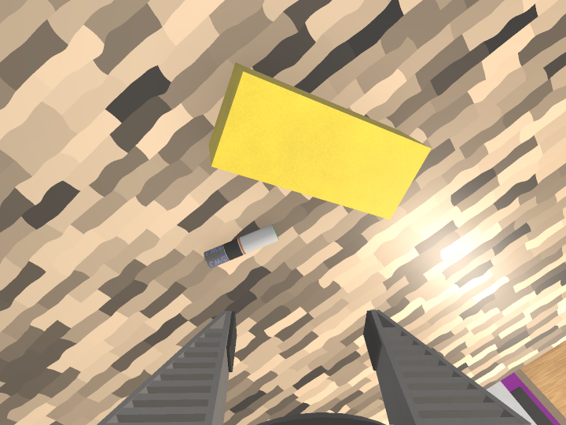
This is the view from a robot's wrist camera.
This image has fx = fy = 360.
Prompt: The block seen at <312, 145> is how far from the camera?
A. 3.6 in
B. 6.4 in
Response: B. 6.4 in

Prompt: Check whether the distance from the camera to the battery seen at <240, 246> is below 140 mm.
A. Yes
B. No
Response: B. No

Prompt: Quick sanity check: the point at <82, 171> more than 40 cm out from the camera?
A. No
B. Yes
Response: A. No

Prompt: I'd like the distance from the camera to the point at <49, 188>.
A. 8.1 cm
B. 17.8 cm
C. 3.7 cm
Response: B. 17.8 cm

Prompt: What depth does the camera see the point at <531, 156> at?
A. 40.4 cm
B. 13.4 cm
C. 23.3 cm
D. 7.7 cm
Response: C. 23.3 cm

